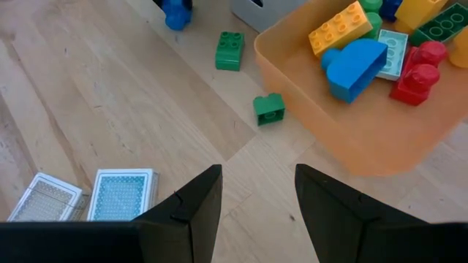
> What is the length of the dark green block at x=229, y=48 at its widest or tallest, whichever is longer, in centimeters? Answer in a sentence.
I'd guess 5.1 cm.
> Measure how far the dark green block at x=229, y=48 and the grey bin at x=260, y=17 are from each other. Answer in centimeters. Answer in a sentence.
The distance is about 5.4 cm.
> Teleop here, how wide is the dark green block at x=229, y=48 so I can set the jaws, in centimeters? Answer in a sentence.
It's about 3.4 cm across.
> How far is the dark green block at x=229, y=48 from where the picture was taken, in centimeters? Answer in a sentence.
I'd say 30.4 cm.
